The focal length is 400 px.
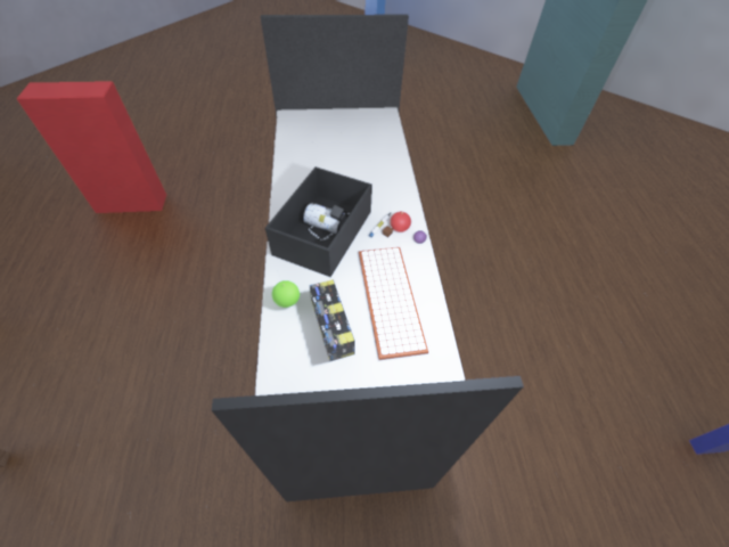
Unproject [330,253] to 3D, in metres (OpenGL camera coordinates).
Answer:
(-0.091, 0.054, -1.093)

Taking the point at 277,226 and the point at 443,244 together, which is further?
the point at 443,244

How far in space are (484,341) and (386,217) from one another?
33.86 inches

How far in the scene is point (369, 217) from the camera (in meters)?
1.324

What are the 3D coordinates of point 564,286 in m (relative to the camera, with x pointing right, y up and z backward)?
(1.009, -0.066, -2.030)

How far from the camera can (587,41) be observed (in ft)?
7.651

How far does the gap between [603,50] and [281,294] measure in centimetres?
236.8

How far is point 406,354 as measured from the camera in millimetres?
1013

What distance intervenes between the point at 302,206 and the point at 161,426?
40.97 inches

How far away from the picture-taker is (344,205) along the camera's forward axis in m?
1.349

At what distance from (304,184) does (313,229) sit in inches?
5.61

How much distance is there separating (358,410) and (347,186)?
2.525 ft

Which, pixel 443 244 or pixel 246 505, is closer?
pixel 246 505

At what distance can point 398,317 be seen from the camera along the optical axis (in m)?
1.074

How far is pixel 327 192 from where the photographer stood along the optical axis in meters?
1.341

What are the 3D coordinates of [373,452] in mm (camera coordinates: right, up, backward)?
(21, -433, -972)

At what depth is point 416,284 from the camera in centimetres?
116.3

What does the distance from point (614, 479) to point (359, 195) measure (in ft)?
4.598

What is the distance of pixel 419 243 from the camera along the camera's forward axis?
123.9cm

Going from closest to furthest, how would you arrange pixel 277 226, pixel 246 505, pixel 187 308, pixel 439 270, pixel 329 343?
pixel 329 343 → pixel 277 226 → pixel 246 505 → pixel 187 308 → pixel 439 270

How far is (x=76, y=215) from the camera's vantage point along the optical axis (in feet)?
7.330

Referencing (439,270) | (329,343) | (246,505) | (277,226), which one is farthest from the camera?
(439,270)

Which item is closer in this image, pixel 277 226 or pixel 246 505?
pixel 277 226
